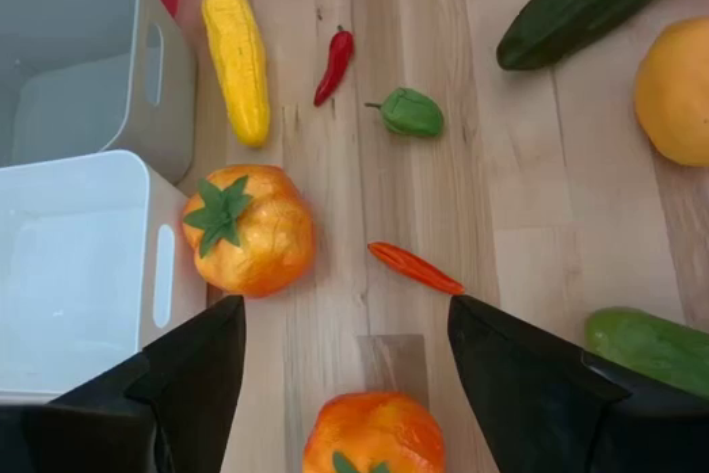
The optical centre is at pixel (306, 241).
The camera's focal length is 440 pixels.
I'm trying to figure out where the green cucumber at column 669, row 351 is compared to the tips of the gripper fingers. Can you give me x, y, z in cm? The axes follow the camera: x right, y up, z backward.
15.7, -3.2, -9.1
Please report the offset of the small red chili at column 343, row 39 from the fingertips as a signed x, y, z triple in cm along the camera axes x right, y up, z backward.
1.5, 15.8, -19.2
